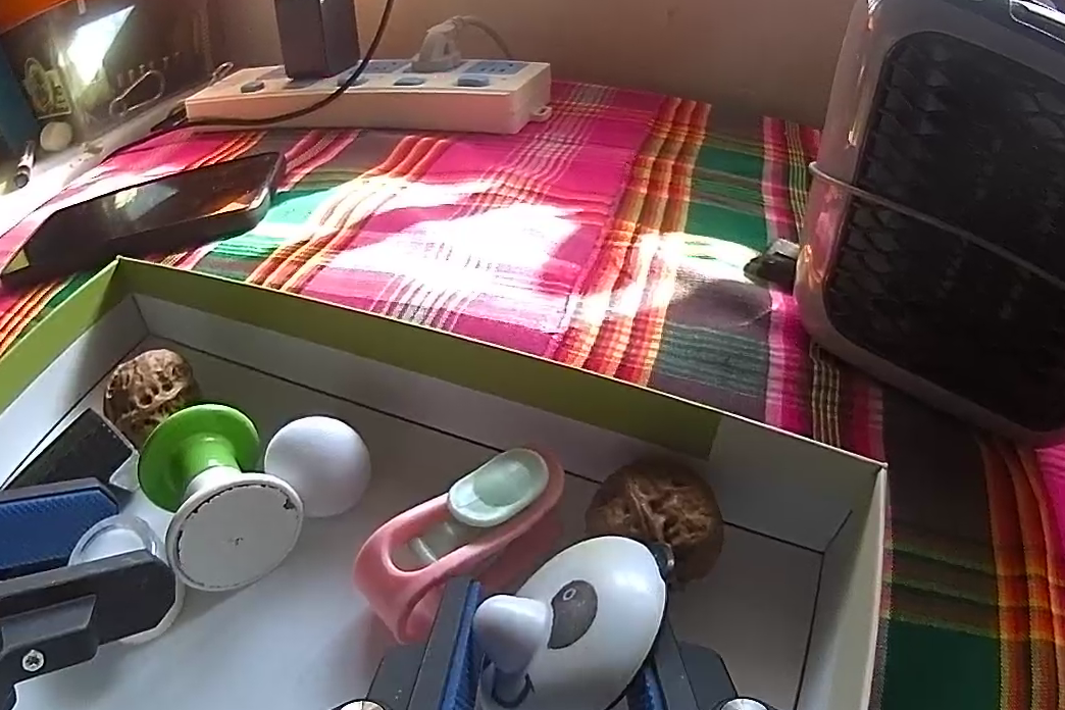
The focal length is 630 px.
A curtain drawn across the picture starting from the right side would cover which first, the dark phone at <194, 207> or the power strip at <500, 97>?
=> The power strip
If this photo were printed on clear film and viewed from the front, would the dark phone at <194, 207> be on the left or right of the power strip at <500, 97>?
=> Left
